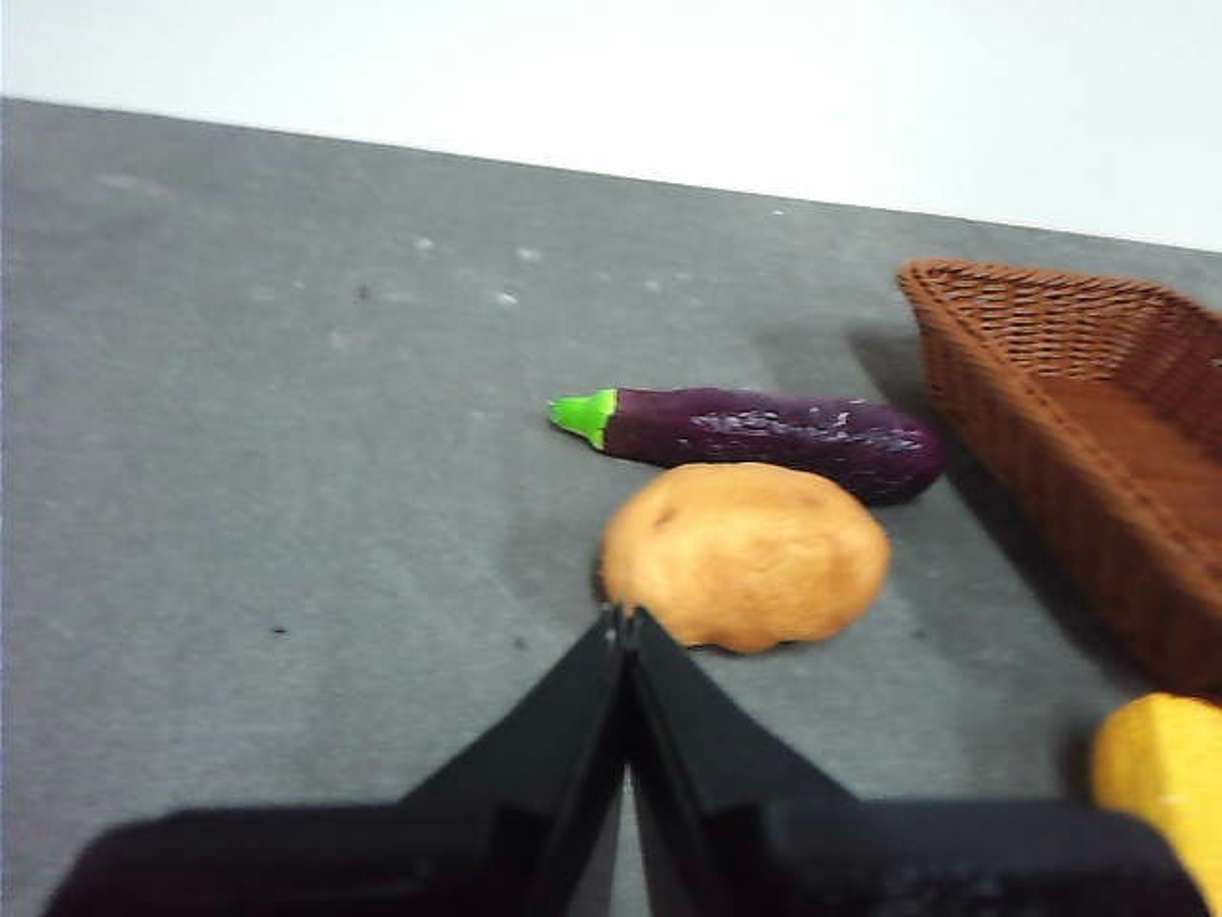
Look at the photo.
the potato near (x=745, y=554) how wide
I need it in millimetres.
62 mm
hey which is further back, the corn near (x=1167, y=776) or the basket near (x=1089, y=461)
the basket
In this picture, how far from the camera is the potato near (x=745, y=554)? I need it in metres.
0.265 m
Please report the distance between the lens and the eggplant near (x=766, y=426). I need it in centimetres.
36.4 cm
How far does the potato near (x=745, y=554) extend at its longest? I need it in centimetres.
9.4 cm
